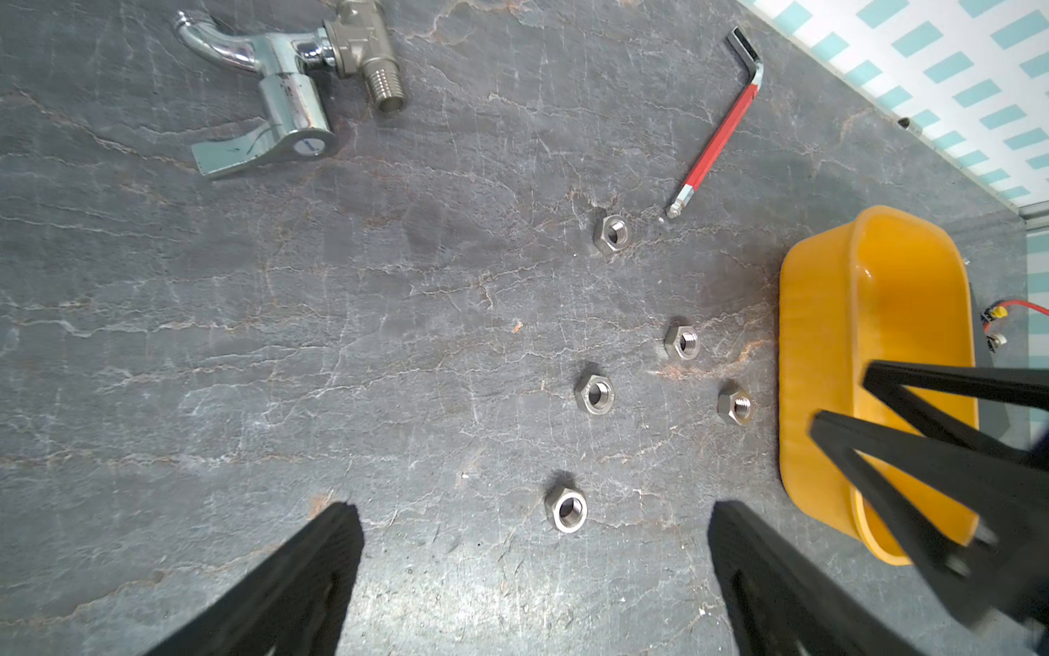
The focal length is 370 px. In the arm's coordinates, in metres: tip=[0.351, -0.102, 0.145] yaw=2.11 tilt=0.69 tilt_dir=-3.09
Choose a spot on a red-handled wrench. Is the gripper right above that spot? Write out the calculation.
Red-handled wrench: pixel (737, 39)
Spot straight below the gripper: (446, 439)
Error right in the picture ≈ 0.247 m
Error up in the picture ≈ 0.313 m
Picture right, in the arm's axes = (cos(yaw), sin(yaw)) = (cos(2.11), sin(2.11)) = (-0.513, 0.858)
Picture up, in the arm's axes = (-sin(yaw), cos(yaw)) = (-0.858, -0.513)
Move = error right · picture right + error up · picture up = 0.247 · (-0.513, 0.858) + 0.313 · (-0.858, -0.513) = (-0.395, 0.051) m
Goal = tip + move = (0.351, -0.102) + (-0.395, 0.051) = (-0.044, -0.051) m
Length of the move = √((-0.395)² + 0.051²) = 0.398 m
Lined up (within 0.02 m)? 0.398 ≥ 0.02, so no
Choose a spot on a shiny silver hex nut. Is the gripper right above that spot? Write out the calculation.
Shiny silver hex nut: pixel (566, 502)
Spot straight below the gripper: (446, 439)
Error right in the picture ≈ 0.078 m
Error up in the picture ≈ -0.041 m
Picture right, in the arm's axes = (cos(yaw), sin(yaw)) = (cos(2.11), sin(2.11)) = (-0.513, 0.858)
Picture up, in the arm's axes = (-sin(yaw), cos(yaw)) = (-0.858, -0.513)
Move = error right · picture right + error up · picture up = 0.078 · (-0.513, 0.858) + (-0.041) · (-0.858, -0.513) = (-0.005, 0.088) m
Goal = tip + move = (0.351, -0.102) + (-0.005, 0.088) = (0.346, -0.014) m
Length of the move = √((-0.005)² + 0.088²) = 0.088 m
Lined up (within 0.02 m)? 0.088 ≥ 0.02, so no
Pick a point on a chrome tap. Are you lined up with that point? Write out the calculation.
Chrome tap: pixel (347, 46)
Spot straight below the gripper: (446, 439)
Error right in the picture ≈ -0.061 m
Error up in the picture ≈ 0.200 m
Picture right, in the arm's axes = (cos(yaw), sin(yaw)) = (cos(2.11), sin(2.11)) = (-0.513, 0.858)
Picture up, in the arm's axes = (-sin(yaw), cos(yaw)) = (-0.858, -0.513)
Move = error right · picture right + error up · picture up = -0.061 · (-0.513, 0.858) + 0.200 · (-0.858, -0.513) = (-0.140, -0.155) m
Goal = tip + move = (0.351, -0.102) + (-0.140, -0.155) = (0.211, -0.257) m
Length of the move = √((-0.140)² + (-0.155)²) = 0.209 m
Lined up (within 0.02 m)? 0.209 ≥ 0.02, so no
